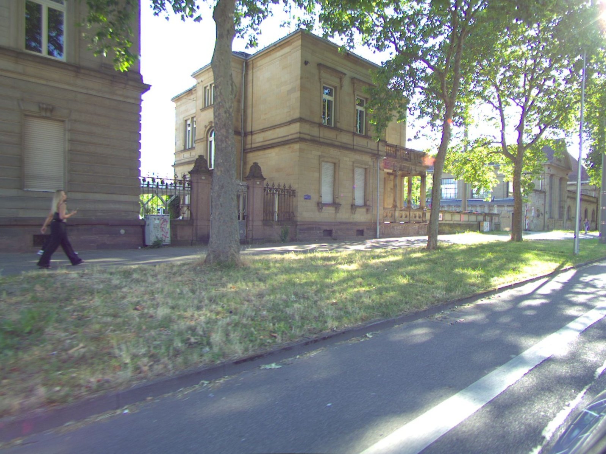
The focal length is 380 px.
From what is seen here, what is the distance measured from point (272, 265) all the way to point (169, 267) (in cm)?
235

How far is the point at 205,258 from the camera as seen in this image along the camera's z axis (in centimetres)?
843

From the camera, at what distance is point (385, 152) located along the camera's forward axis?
22.2m

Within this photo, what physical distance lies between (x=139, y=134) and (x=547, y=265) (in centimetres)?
1371

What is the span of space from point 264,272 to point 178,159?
71.9 ft

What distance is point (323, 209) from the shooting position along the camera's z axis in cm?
1887

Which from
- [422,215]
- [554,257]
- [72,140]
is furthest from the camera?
[422,215]

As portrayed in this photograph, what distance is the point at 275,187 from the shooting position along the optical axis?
18.9m

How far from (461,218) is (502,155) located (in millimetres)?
5648

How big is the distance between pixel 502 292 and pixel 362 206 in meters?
13.0

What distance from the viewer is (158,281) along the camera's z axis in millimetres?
6829

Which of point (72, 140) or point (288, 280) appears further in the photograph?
point (72, 140)

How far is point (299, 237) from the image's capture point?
58.3 ft

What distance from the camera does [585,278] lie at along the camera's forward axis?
1045cm

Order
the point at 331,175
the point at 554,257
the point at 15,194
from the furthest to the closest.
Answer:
the point at 331,175 > the point at 554,257 > the point at 15,194

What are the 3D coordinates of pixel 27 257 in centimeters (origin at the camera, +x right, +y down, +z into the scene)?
(-710, 75, 950)

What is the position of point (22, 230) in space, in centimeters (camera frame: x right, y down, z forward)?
(-798, 8, 1048)

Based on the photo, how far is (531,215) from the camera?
41.9 m

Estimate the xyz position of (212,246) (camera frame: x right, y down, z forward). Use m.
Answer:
(-2.06, 0.42, 8.53)

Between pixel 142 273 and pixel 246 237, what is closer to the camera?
pixel 142 273

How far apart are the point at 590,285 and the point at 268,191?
1371 centimetres

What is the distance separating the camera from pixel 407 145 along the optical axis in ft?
89.5

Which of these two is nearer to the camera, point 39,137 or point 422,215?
point 39,137
